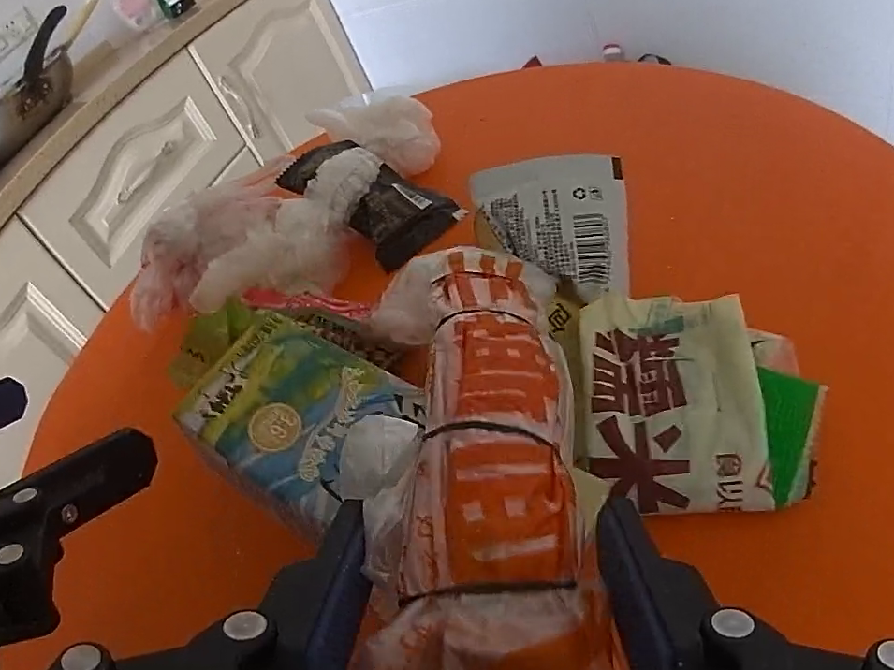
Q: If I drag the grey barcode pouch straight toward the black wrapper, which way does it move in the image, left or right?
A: left
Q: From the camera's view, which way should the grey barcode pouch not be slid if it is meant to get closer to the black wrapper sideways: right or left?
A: right
